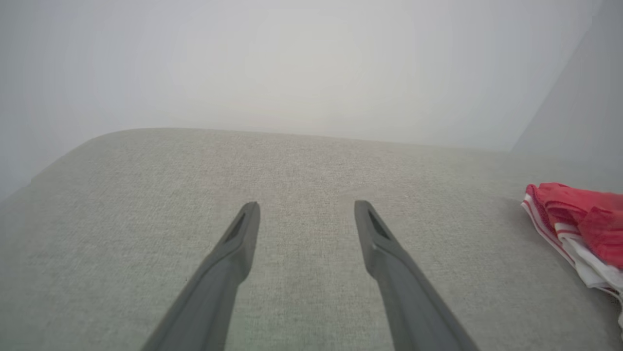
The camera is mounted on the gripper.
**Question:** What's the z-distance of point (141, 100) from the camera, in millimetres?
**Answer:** Roughly 543 millimetres.

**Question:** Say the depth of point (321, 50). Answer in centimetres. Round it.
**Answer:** I'd say 51 centimetres.

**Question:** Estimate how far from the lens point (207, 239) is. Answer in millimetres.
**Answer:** Point (207, 239) sits about 205 millimetres away.

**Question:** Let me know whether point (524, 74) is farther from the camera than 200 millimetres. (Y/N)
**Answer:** Y

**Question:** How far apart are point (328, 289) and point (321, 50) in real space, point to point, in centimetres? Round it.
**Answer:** It's about 48 centimetres.

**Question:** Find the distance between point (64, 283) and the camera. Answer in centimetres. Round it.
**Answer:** Roughly 17 centimetres.

